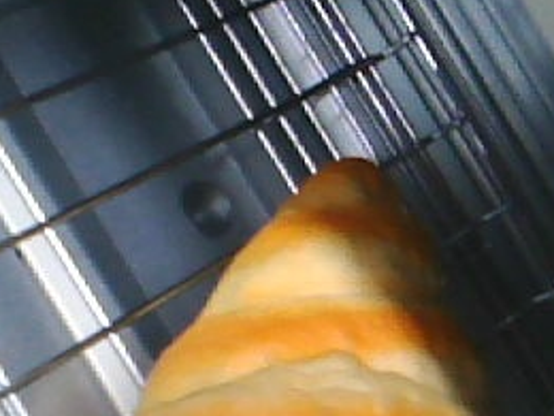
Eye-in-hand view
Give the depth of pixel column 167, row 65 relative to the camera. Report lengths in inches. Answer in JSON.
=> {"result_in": 10.7}
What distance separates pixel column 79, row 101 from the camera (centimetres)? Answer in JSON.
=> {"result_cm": 25.1}
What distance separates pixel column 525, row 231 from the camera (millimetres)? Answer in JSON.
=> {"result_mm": 316}
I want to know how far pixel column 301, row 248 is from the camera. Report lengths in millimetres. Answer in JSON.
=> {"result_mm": 193}
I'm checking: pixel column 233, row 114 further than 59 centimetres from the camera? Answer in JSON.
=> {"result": false}
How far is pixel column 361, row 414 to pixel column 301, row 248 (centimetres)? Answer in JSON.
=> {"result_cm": 3.9}
